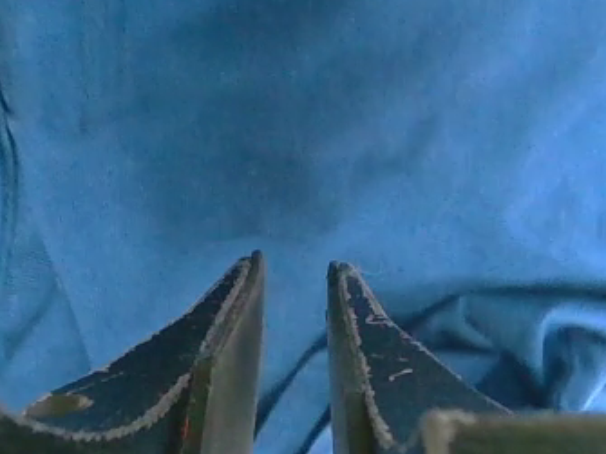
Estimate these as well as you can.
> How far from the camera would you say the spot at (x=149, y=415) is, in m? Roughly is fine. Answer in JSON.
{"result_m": 0.07}
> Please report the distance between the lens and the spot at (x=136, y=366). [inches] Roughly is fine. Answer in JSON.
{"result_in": 4}
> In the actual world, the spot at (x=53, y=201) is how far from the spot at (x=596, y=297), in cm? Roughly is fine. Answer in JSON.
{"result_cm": 15}
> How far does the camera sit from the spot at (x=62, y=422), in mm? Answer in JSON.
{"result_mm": 69}
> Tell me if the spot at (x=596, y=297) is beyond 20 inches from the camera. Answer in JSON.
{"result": false}
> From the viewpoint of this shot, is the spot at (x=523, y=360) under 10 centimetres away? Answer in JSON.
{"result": false}
